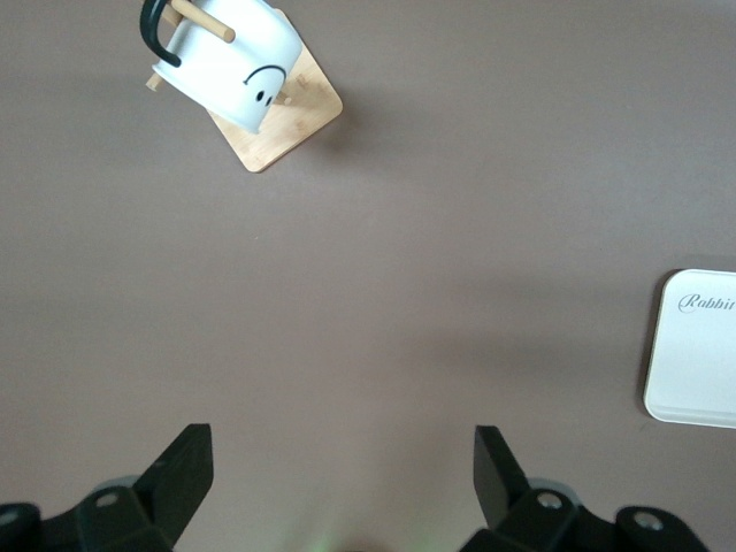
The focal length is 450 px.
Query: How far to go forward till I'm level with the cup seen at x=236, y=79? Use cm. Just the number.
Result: 18.2
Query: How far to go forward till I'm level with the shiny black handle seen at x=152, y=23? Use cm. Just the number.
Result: 15.6
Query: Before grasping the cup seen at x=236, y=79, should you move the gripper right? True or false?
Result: false
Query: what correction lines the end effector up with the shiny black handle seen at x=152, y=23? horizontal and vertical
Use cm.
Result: 13.9 to the left; 22.5 up
